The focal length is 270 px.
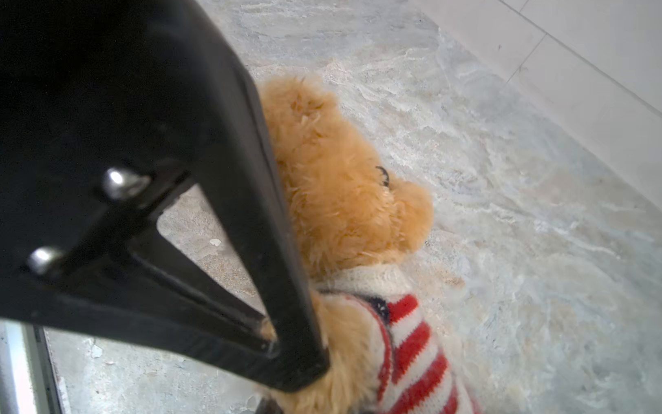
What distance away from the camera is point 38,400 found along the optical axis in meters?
0.15

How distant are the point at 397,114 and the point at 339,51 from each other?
14.7 cm

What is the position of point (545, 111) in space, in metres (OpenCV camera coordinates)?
(0.370, -0.152, 0.528)

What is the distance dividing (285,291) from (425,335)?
0.10 m

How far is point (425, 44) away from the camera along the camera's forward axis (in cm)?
55.4

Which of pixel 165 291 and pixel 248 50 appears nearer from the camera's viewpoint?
pixel 165 291

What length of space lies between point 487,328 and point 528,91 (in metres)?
0.47

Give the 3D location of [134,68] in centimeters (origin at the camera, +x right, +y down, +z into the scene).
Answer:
(-2.6, -1.7, 3.6)

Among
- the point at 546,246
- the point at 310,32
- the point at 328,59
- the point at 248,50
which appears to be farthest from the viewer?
the point at 310,32

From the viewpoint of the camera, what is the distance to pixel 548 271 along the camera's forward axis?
328 millimetres

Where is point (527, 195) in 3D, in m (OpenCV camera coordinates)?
(0.257, -0.012, 0.391)

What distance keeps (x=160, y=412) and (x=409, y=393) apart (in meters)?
0.17

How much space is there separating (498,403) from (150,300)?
286mm

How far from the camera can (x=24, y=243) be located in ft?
0.13

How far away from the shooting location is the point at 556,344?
28.0 cm

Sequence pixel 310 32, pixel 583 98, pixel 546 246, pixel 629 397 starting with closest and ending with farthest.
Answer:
pixel 629 397 < pixel 546 246 < pixel 310 32 < pixel 583 98

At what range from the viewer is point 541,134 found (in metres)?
0.48

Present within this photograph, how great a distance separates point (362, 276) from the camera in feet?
0.43

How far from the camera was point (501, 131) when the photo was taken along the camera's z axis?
0.46 metres

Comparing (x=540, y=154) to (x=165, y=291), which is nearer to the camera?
(x=165, y=291)

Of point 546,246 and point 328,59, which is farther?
point 328,59

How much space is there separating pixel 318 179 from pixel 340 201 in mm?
15

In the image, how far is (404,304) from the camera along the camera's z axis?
0.14 m
